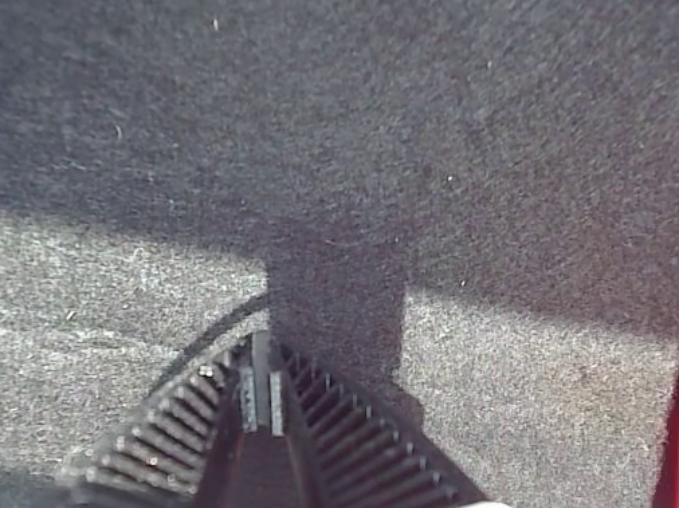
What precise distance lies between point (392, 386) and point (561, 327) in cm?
4.8

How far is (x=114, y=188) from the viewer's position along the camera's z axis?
0.475 feet

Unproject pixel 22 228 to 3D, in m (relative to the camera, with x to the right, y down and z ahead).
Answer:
(-0.077, -0.006, 0.146)

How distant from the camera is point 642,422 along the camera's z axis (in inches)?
6.95

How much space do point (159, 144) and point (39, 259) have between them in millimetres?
42

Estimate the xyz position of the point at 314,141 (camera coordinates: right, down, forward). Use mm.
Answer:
(-6, -27, 146)

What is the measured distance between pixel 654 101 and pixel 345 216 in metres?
0.079

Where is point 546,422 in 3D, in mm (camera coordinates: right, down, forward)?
(59, 48, 174)

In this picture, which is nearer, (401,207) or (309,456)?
(309,456)

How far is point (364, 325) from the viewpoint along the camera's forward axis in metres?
0.161

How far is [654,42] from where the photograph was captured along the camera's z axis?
14.6cm

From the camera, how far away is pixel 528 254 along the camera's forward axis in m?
0.159

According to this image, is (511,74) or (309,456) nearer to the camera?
(309,456)

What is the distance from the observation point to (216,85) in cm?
14.0

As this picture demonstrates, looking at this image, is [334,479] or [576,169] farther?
[576,169]

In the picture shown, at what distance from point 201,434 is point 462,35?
0.338ft

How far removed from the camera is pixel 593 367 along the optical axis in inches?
6.69

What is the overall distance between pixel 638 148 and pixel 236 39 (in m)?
0.100

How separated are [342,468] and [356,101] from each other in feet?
0.281

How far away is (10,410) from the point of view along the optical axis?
0.524 ft

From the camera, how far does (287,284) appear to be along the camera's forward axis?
156 mm
